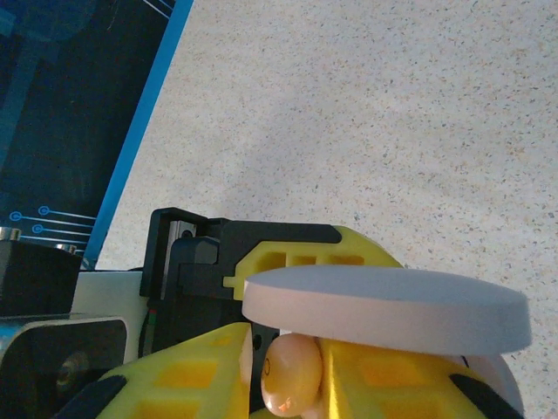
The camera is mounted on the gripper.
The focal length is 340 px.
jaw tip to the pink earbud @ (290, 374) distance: 1.1 centimeters
